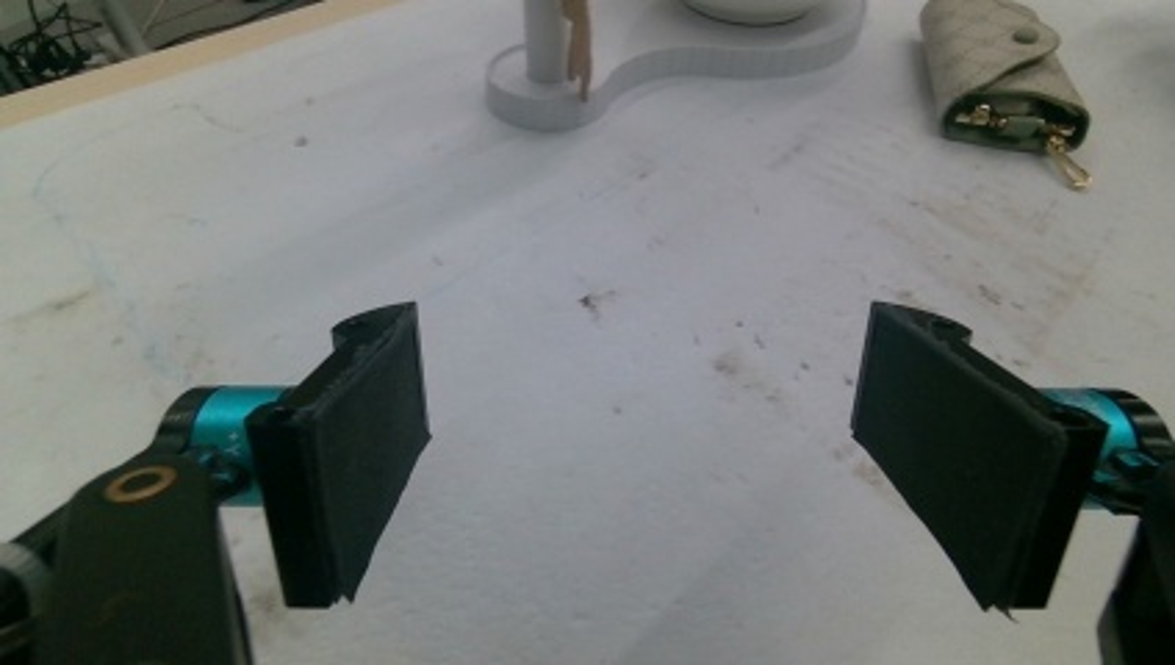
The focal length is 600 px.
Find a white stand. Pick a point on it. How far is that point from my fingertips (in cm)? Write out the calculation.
Where the fingertips would meet: at (639, 372), depth ≈ 11.4 cm
White stand: at (658, 42), depth ≈ 30.1 cm
Ahead = object depth − fingertip depth = 30.1 − 11.4 = 18.7 cm
Right of the fingertips ≈ 2.6 cm
Down from the fingertips ≈ -15.3 cm
Total distance = √(ahead² + right² + down²) = √(18.7² + 2.6² + (-15.3)²) = 24.3 cm
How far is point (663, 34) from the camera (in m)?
0.307
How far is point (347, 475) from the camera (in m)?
0.076
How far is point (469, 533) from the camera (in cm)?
15.6
